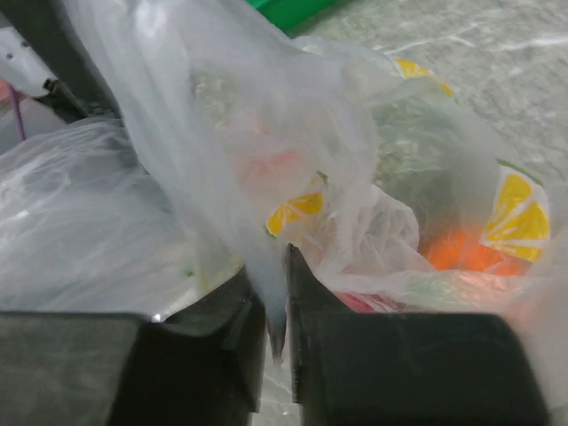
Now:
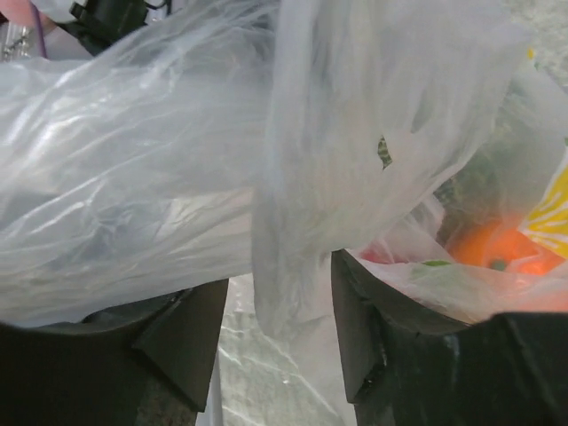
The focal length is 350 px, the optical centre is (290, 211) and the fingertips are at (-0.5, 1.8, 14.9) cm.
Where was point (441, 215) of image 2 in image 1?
[417, 234]
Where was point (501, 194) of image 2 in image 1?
[460, 212]
